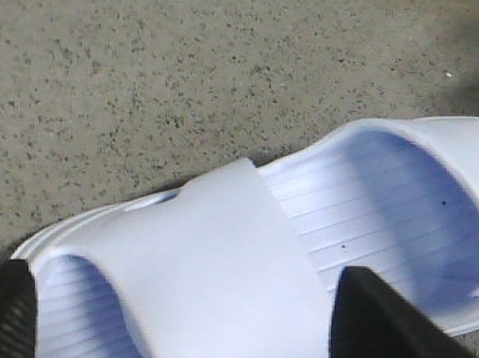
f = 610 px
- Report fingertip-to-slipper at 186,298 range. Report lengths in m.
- About 0.096 meters.
